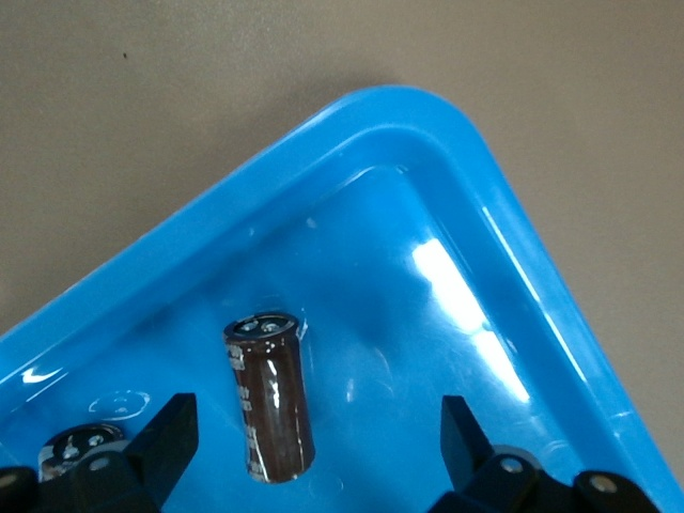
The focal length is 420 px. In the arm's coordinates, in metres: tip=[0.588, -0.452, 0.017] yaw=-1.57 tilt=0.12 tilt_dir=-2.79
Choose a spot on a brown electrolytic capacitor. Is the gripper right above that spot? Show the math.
Brown electrolytic capacitor: pixel (268, 398)
Where the gripper would land: (320, 391)
Offset right in the picture ~ -0.018 m
Offset up in the picture ~ 0.014 m
Picture right, in the arm's axes = (cos(yaw), sin(yaw)) = (cos(-1.57), sin(-1.57)) = (0.001, -1.000)
Picture up, in the arm's axes = (-sin(yaw), cos(yaw)) = (1.000, 0.001)
Move = offset right * picture right + offset up * picture up = -0.018 * (0.001, -1.000) + 0.014 * (1.000, 0.001) = (0.014, 0.018) m
New position = tip + move = (0.588, -0.452) + (0.014, 0.018) = (0.602, -0.434) m
Length of the move = sqrt(0.014**2 + 0.018**2) = 0.023 m
Lined up (within 0.02 m)? 0.023 >= 0.02, so no
